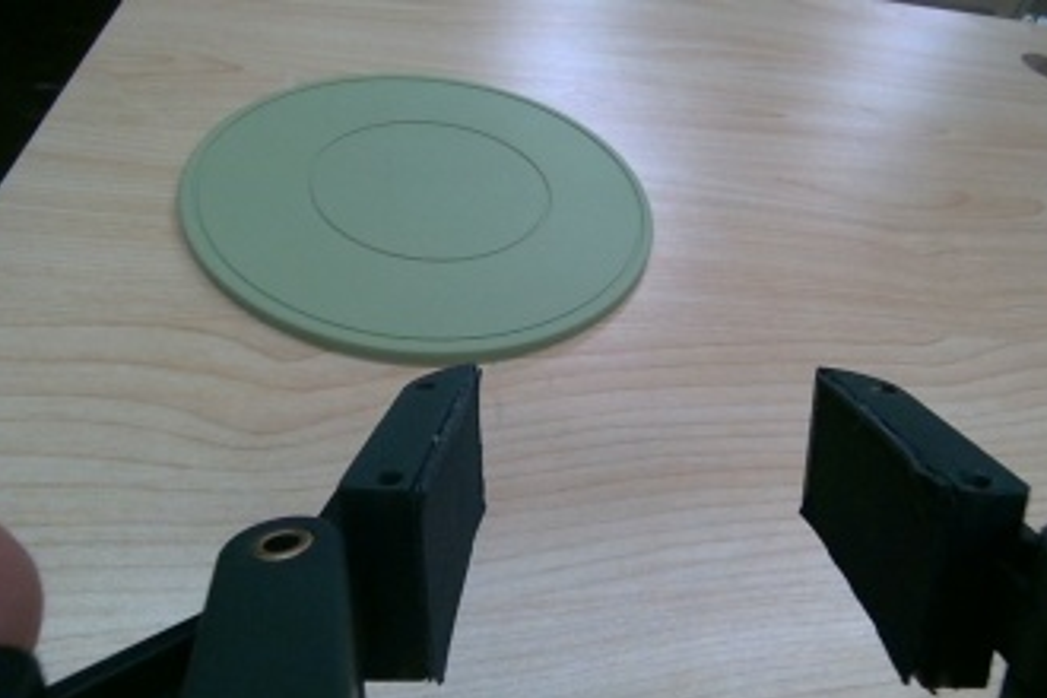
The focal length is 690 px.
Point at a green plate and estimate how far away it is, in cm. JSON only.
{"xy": [417, 217], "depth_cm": 23.0}
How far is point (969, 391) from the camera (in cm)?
23.1
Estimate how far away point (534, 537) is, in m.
0.167
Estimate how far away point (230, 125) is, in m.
0.243
